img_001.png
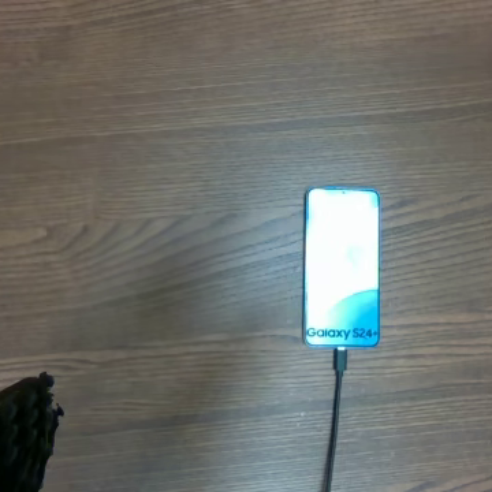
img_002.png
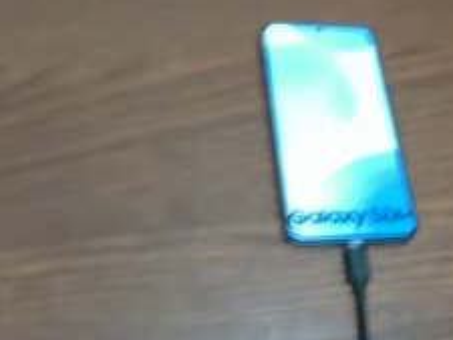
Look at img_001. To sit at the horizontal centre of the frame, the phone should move left.
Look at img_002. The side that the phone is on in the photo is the right.
